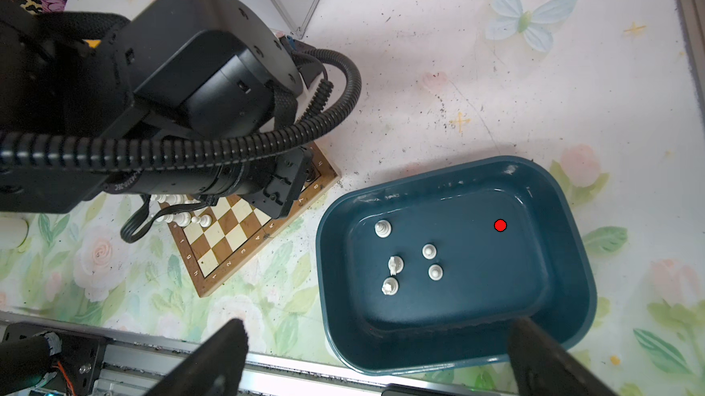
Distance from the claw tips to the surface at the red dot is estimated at 256mm.
